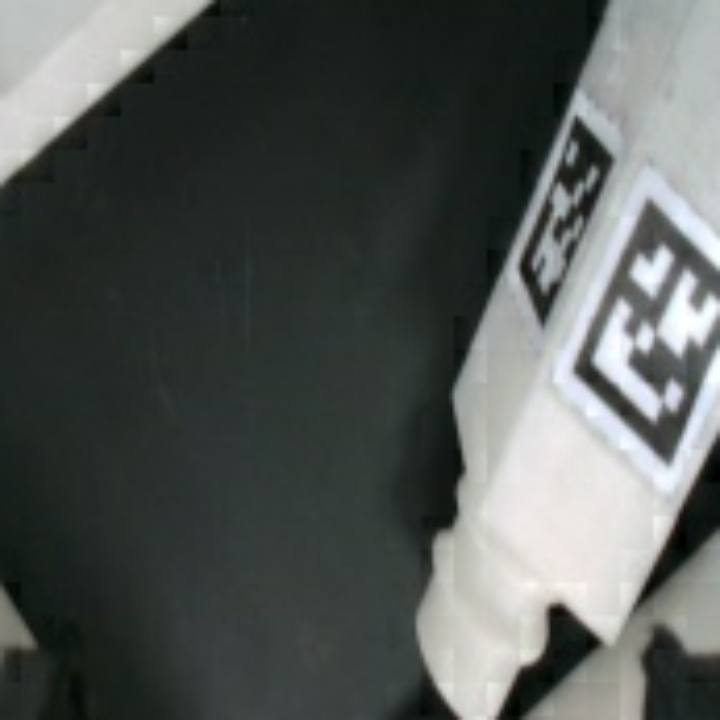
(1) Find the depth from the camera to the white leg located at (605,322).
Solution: Its depth is about 0.112 m.
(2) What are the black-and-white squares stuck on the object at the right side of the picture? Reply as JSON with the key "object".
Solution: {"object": "fiducial marker tags"}
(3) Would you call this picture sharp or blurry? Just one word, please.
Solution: Blurry
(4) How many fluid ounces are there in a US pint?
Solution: 16 fluid ounces
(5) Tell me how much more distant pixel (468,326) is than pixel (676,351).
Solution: 0.031 m farther.
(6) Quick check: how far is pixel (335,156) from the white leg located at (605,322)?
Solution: About 0.055 m apart.
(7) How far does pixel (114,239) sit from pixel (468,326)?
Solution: Roughly 0.077 m in a straight line.
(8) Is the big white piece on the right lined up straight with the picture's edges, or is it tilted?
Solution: It is tilted, running diagonally across the right side of the picture.
